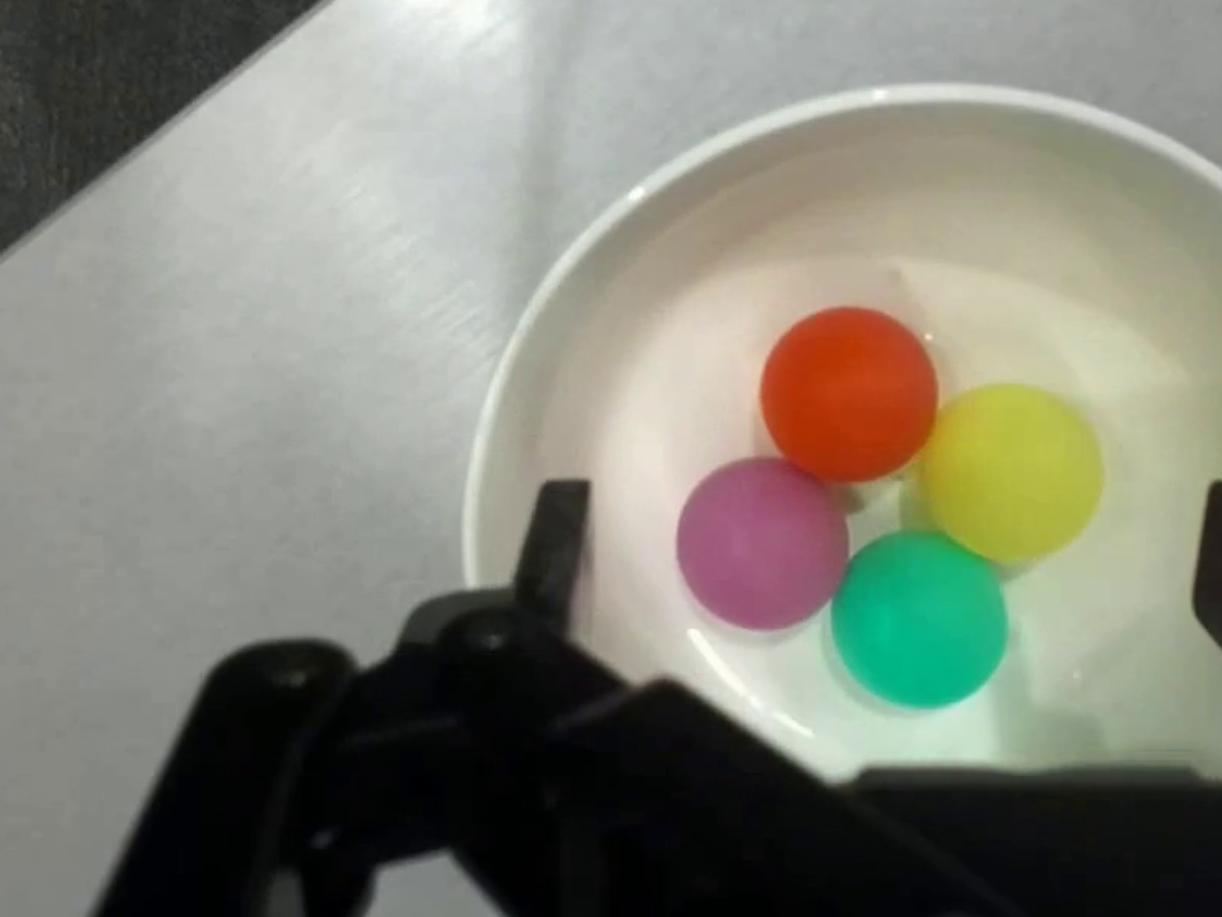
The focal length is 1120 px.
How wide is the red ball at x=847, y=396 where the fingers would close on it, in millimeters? Roughly 39 mm.
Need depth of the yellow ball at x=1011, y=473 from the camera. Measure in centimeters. Roughly 23.9 cm.
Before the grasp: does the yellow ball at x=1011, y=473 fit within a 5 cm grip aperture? Yep.
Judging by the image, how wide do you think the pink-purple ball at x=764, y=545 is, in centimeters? Roughly 3.8 cm.
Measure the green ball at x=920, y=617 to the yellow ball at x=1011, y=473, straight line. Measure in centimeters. Roughly 3.6 cm.
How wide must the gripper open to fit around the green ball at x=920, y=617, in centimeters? Roughly 3.7 cm.
